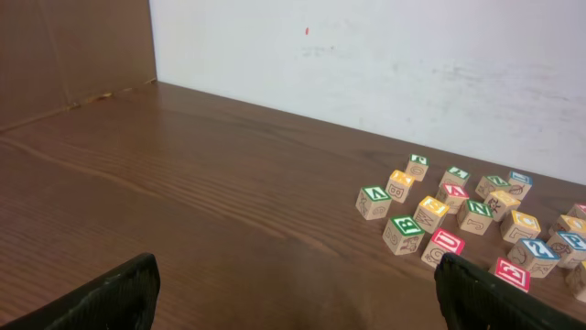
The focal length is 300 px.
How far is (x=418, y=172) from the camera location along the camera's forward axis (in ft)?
1.53

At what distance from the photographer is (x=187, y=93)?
2.169 ft

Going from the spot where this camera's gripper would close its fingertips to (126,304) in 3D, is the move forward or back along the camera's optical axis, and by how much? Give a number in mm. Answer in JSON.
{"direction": "back", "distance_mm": 17}

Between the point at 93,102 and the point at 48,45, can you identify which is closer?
the point at 48,45

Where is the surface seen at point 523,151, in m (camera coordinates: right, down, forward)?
(0.424, -0.025, 0.547)

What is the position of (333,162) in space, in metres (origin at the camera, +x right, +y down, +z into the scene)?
(0.063, -0.004, 0.487)

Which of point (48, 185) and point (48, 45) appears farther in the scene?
point (48, 45)

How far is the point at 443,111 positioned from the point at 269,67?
13.81 inches

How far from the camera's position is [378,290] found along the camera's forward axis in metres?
0.29

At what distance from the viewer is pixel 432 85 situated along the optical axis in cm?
54.0

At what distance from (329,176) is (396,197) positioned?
10.1 cm

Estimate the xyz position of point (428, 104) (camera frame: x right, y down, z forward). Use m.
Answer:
(0.249, -0.115, 0.557)

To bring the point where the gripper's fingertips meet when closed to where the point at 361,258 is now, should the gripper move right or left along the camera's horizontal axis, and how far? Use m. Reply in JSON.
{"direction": "right", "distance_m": 0.072}

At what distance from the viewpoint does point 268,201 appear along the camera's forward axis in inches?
15.04

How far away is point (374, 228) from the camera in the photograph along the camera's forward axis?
0.36 metres

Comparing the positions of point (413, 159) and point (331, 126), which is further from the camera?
point (331, 126)

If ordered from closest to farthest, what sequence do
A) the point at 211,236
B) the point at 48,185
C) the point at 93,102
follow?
the point at 211,236 → the point at 48,185 → the point at 93,102

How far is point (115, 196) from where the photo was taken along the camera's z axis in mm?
351

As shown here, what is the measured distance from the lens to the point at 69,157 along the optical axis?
40.4cm

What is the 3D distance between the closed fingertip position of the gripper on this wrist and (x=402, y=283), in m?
0.25

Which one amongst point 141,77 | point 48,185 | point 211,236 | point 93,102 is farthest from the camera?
point 141,77

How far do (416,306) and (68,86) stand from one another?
0.64 metres

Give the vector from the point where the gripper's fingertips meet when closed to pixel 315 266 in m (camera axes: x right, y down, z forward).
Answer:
(0.021, 0.069, 0.208)

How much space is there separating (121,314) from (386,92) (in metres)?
0.57

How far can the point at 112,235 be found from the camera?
0.30 metres

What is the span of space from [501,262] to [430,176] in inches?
8.15

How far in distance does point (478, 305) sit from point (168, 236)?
299 millimetres
